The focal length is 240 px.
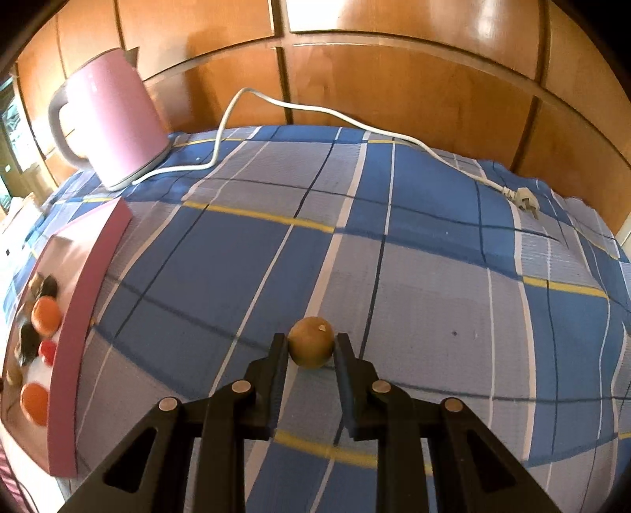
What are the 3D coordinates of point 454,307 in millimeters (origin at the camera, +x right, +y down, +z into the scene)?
(101, 23, 147)

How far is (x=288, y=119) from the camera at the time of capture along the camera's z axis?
339mm

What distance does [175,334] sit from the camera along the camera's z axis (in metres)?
0.14

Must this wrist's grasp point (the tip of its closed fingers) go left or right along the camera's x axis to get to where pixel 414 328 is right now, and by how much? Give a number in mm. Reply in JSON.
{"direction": "right", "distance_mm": 65}

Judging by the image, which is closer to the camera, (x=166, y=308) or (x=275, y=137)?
(x=166, y=308)

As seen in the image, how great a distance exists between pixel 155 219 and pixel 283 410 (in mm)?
224

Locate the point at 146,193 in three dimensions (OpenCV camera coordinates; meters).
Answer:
(-0.217, -0.108, 0.254)

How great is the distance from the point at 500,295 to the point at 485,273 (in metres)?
0.02

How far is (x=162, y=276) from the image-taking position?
17.4 cm

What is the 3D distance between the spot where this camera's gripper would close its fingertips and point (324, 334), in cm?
1.8

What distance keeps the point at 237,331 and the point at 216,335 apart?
1.5 centimetres

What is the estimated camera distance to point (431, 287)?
0.16 m

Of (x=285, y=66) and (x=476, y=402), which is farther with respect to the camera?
(x=285, y=66)

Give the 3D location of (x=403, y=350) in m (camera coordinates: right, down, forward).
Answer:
(0.056, 0.045, 0.135)

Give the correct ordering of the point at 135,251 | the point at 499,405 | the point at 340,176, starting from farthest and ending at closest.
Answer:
the point at 340,176 > the point at 135,251 > the point at 499,405

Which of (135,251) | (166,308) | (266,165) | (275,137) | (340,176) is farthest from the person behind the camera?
(275,137)

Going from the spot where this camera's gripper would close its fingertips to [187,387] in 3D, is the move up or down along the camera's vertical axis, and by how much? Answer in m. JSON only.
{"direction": "down", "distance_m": 0.032}

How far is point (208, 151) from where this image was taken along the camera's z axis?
0.30 metres

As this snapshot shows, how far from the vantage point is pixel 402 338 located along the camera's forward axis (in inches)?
5.48

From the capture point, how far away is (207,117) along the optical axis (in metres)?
0.36

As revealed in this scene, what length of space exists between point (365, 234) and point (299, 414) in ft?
0.46

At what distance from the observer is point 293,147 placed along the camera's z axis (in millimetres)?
283

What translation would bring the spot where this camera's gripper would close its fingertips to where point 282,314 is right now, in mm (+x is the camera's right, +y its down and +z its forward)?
(-19, -11, 25)

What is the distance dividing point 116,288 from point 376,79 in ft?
1.31

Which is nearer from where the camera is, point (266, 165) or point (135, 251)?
point (135, 251)

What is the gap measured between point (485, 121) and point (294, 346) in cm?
38.7

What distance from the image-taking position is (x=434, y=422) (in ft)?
0.19
